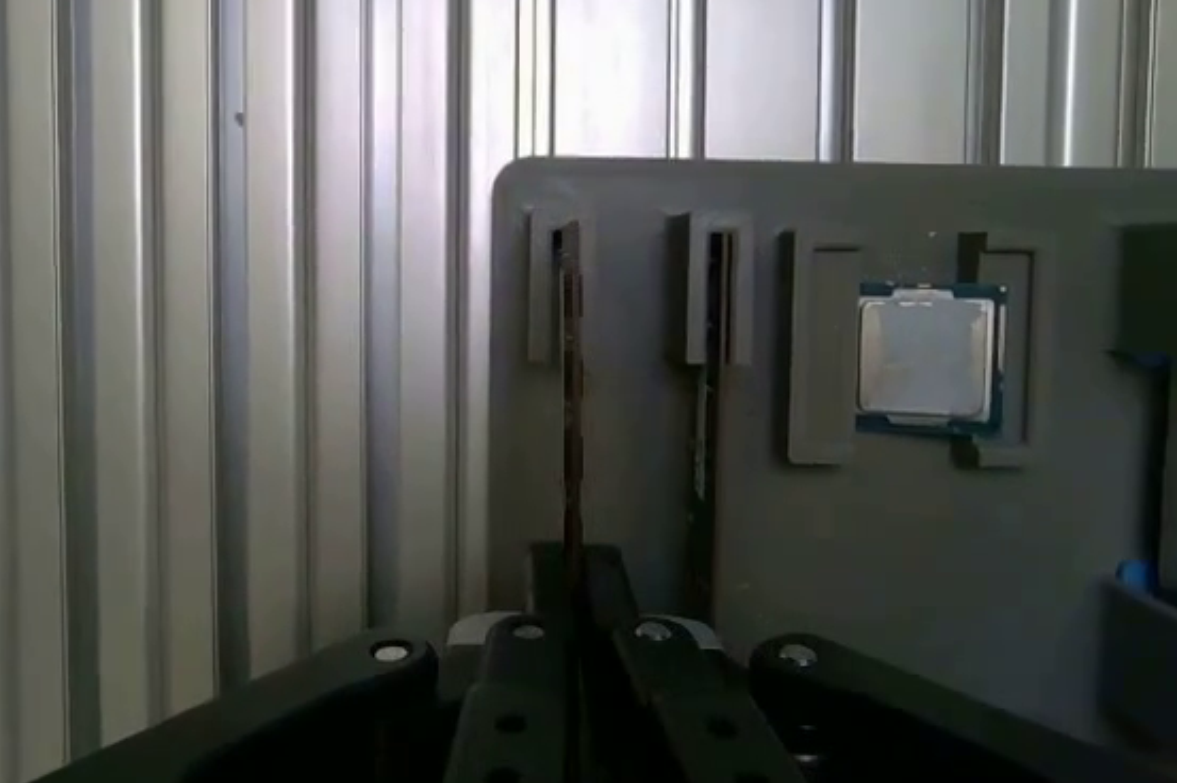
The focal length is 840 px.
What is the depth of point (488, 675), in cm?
10.0
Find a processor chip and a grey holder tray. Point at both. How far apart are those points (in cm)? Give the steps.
Processor chip: pixel (929, 341), depth ≈ 20.1 cm
Grey holder tray: pixel (958, 556), depth ≈ 21.3 cm
Gap across the image ≈ 5.7 cm
Depth gap = 21.3 − 20.1 = 1.2 cm
Total distance = √(gap across the image² + depth gap²) = √(5.7² + 1.2²) = 5.8 cm
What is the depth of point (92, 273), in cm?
21.5
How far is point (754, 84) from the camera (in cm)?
21.5
